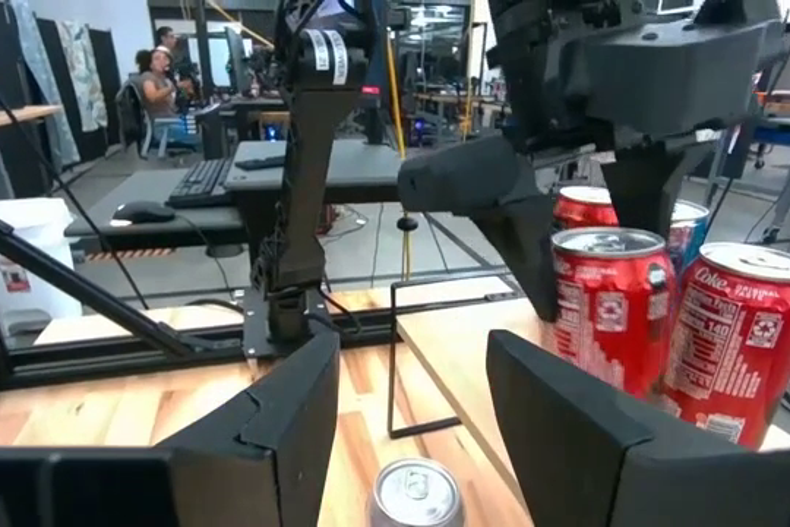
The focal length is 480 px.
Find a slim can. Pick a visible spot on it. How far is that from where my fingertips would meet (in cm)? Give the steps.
Where the fingertips would meet: pixel (420, 346), depth: about 10.9 cm
Slim can: pixel (414, 496), depth: about 29.6 cm
Ahead = object depth - fingertip depth = 29.6 - 10.9 = 18.7 cm
Right of the fingertips: about 1.5 cm
Down from the fingertips: about 12.6 cm
Distance = sqrt(ahead^2 + right^2 + down^2) = sqrt(18.7^2 + 1.5^2 + 12.6^2) = 22.6 cm
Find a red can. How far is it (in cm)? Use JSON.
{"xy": [616, 278], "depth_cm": 23.1}
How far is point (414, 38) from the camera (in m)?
5.10
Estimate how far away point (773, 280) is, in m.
0.25
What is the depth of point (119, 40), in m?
5.01
